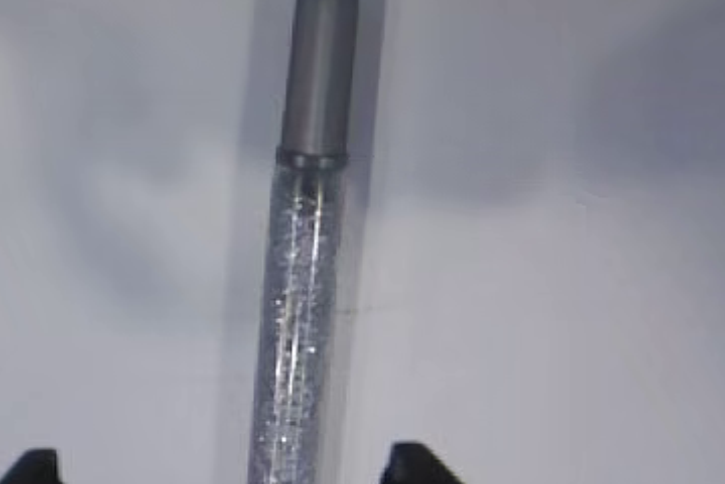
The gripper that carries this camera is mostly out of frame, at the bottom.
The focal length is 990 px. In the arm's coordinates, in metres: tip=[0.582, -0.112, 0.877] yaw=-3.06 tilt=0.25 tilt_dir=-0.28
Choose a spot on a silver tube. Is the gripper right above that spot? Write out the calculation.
Silver tube: pixel (305, 228)
Spot straight below the gripper: (299, 271)
Error right in the image ≈ 0.001 m
Error up in the image ≈ 0.009 m
Image right, in the arm's axes = (cos(yaw), sin(yaw)) = (cos(-3.06), sin(-3.06)) = (-0.997, -0.082)
Image up, in the arm's axes = (-sin(yaw), cos(yaw)) = (0.082, -0.997)
Move = error right × image right + error up × image up = 0.001 × (-0.997, -0.082) + 0.009 × (0.082, -0.997) = (0.000, -0.009) m
Goal = tip + move = (0.582, -0.112) + (0.000, -0.009) = (0.582, -0.121) m
Length of the move = √(0.000² + (-0.009)²) = 0.009 m
Lined up (within 0.02 m)? 0.009 < 0.02, so yes
